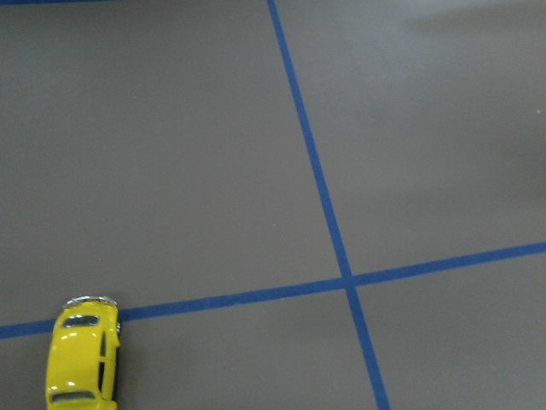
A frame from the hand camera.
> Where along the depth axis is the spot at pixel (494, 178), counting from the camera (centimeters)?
Roughly 42.8 centimeters
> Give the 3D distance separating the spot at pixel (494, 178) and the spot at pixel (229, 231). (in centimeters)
Roughly 29.2 centimeters
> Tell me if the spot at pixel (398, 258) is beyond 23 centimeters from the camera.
Yes
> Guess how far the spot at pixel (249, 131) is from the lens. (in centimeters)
Roughly 42.8 centimeters
